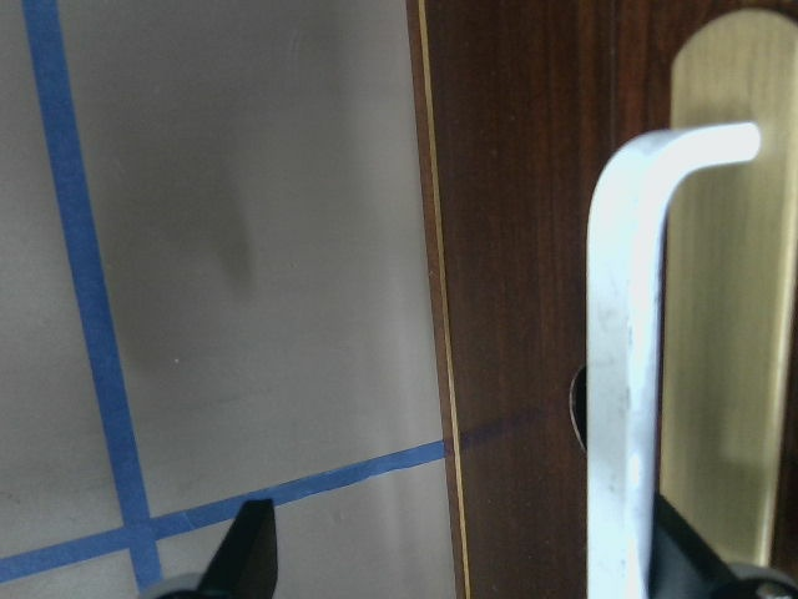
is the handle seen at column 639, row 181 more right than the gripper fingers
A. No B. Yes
B
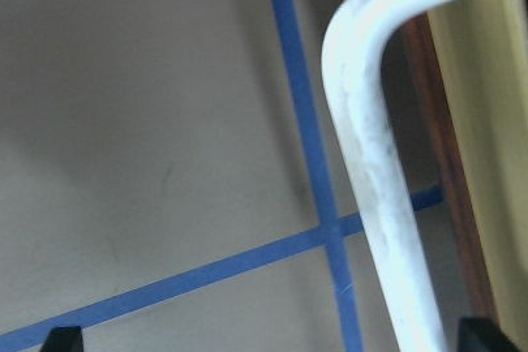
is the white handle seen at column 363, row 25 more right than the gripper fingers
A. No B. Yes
B
